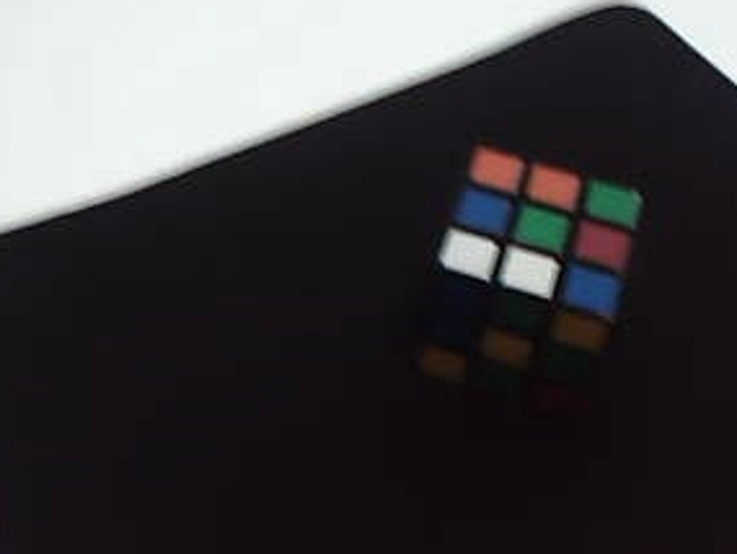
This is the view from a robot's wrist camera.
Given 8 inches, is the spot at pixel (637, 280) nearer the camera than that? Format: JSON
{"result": false}

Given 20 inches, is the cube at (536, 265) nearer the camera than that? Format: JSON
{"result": true}

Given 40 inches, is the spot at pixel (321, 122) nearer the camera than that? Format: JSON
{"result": true}

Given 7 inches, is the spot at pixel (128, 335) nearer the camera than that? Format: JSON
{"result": false}

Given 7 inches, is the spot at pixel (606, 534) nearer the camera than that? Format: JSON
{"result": false}

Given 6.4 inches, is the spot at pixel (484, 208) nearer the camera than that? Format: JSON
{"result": false}

